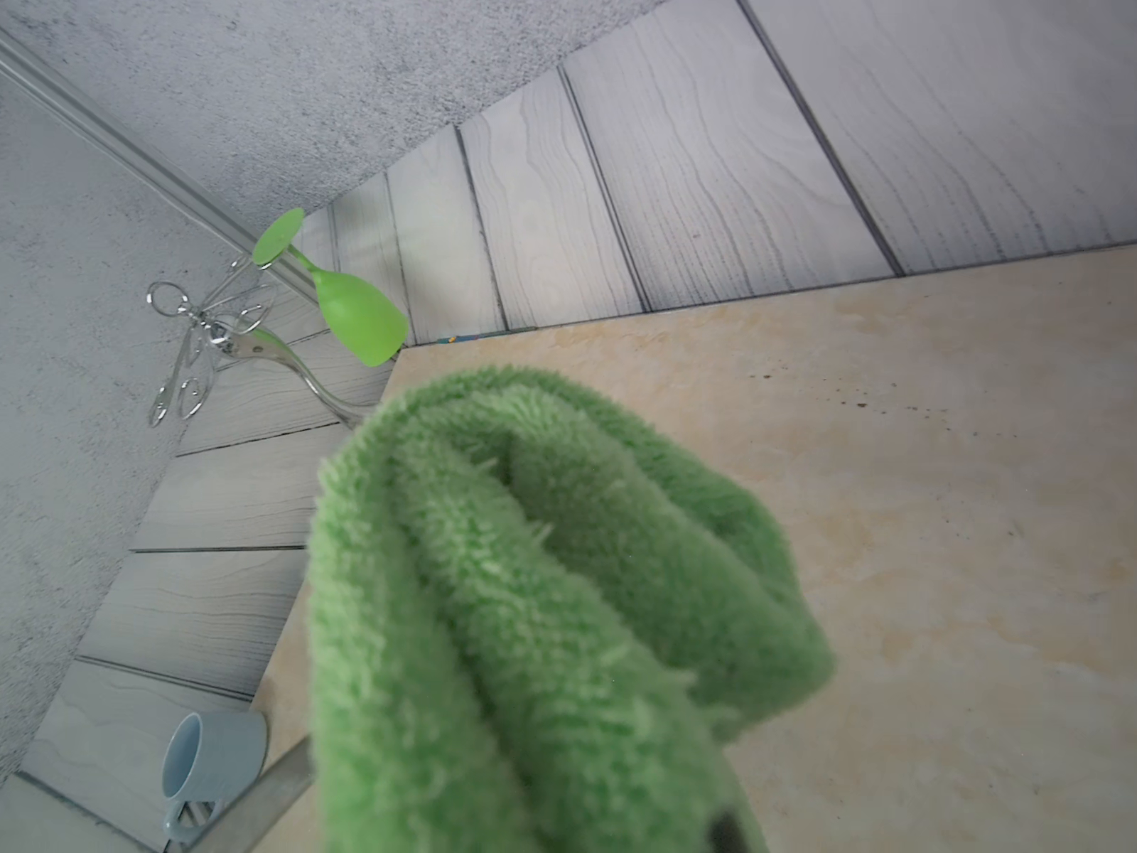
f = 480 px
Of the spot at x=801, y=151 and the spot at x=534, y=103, the spot at x=534, y=103 is higher.
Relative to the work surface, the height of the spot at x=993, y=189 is 1.9 in.
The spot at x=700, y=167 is 5.0 in above the work surface.
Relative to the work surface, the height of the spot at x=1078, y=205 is 0.9 in.
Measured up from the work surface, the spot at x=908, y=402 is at 0.0 in.
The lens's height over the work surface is 15.6 in.
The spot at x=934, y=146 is 3.5 in above the work surface.
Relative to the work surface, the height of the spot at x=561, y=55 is 9.5 in.
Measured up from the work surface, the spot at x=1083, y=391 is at 0.0 in.
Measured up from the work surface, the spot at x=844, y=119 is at 4.9 in.
